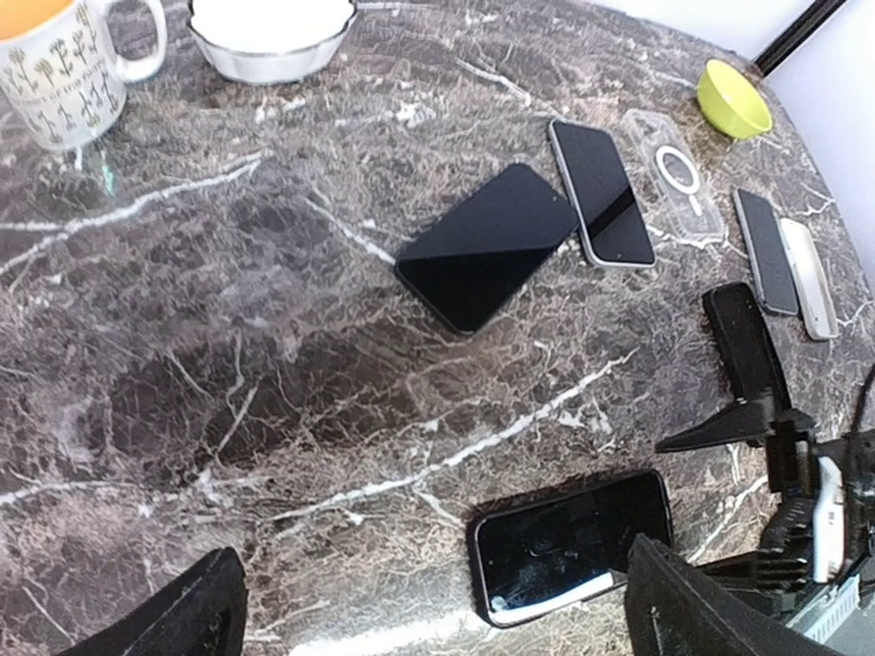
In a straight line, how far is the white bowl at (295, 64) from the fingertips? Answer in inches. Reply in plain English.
The gap is 13.8 inches.
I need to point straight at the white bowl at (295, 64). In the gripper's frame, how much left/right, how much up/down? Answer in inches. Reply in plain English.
Go 4.1 inches left and 5.7 inches up.
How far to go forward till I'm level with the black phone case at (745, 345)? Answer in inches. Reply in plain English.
The black phone case at (745, 345): 10.6 inches.
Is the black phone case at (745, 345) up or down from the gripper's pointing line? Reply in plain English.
The gripper should go down.
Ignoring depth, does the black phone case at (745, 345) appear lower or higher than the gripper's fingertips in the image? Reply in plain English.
The black phone case at (745, 345) is higher in the image.
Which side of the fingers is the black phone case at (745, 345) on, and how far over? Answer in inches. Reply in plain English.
Close to 11.5 inches right.
